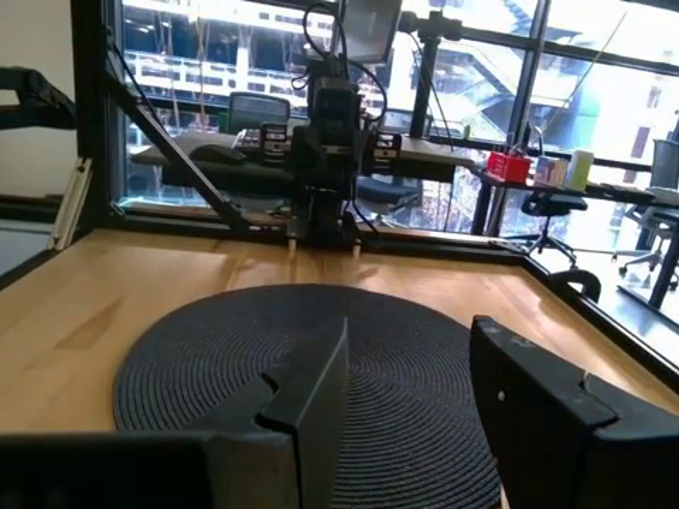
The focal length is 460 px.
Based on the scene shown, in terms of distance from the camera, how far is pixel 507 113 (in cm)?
306.7

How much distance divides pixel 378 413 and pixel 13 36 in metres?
1.939

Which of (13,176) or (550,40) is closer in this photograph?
(13,176)

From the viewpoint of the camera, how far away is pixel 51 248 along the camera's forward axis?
64.1 centimetres

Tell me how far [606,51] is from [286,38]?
83.38 inches

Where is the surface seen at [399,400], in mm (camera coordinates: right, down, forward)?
(53, 127, 396)

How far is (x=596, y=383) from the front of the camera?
6.8 cm

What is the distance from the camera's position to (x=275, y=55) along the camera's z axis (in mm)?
2823

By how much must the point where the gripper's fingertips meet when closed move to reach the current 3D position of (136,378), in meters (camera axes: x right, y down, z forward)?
(-0.186, 0.084, 0.283)

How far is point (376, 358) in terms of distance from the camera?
459 millimetres

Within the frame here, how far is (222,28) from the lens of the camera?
9.062 feet

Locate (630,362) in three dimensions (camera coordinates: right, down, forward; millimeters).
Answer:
(338, 126, 510)

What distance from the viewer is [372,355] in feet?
1.523

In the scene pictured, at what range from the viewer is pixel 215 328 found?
1.596 feet

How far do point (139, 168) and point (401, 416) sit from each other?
766 millimetres

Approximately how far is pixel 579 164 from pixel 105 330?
7.514 ft

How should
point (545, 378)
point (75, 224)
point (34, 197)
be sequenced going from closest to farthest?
point (545, 378) → point (75, 224) → point (34, 197)

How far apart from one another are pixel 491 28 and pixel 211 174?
8.450 ft

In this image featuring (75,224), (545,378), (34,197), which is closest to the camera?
(545,378)

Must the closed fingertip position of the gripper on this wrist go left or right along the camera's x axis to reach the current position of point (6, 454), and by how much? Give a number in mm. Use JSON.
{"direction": "left", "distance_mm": 43}

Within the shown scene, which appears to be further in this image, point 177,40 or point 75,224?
point 177,40

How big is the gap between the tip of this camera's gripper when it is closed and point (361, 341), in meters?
0.390

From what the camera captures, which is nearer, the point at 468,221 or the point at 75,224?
the point at 75,224

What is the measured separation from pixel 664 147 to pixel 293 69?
248.7 centimetres

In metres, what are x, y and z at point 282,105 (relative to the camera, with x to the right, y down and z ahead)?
(-0.340, -0.898, 2.788)

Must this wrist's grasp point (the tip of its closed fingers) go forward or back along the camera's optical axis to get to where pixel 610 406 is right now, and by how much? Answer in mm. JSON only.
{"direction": "back", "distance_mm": 48}

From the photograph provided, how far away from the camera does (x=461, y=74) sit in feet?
9.759
